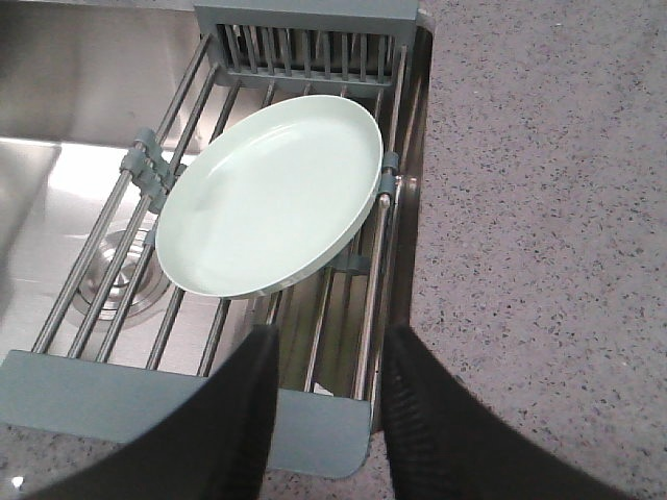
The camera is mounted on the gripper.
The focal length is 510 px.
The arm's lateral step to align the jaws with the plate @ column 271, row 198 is 42 mm left.
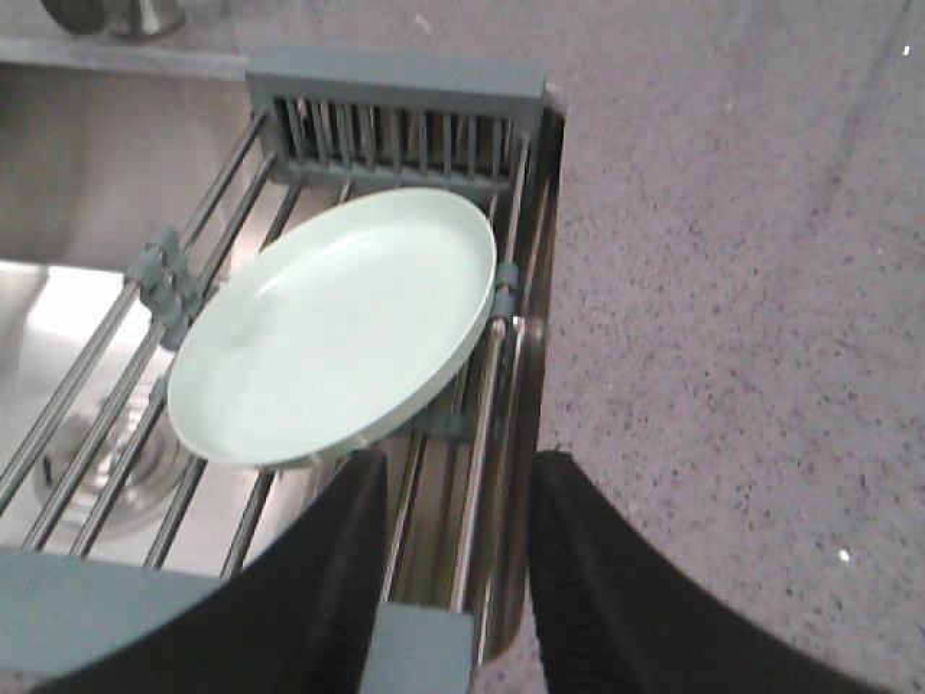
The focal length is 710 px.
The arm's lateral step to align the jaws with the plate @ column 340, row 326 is 61 mm left.
